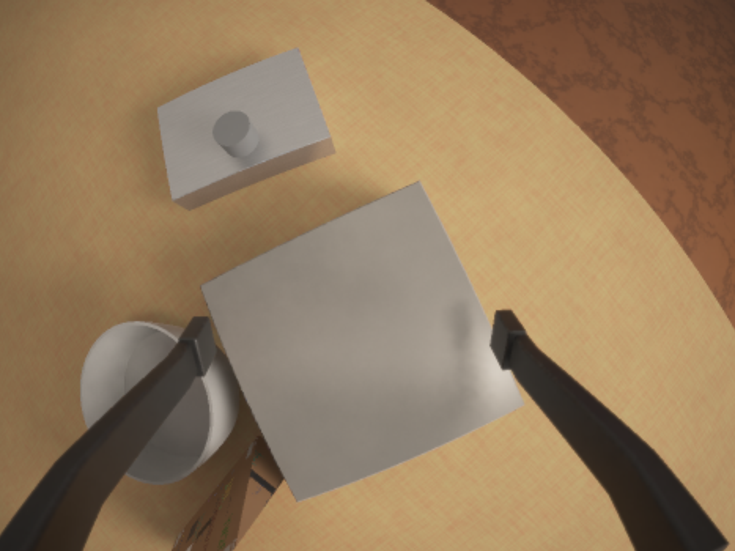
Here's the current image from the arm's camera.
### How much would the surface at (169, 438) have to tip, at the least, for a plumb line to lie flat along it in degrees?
90 degrees

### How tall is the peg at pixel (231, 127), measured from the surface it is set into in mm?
17 millimeters

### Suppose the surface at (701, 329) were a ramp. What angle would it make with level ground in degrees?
0 degrees

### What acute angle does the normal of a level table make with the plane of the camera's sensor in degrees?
83 degrees

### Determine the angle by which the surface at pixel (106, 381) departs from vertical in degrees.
4 degrees

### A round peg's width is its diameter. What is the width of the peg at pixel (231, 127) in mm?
22 millimeters

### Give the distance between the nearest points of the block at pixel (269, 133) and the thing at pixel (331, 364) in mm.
49 millimeters

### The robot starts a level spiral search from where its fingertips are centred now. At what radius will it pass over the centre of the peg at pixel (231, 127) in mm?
127 millimeters

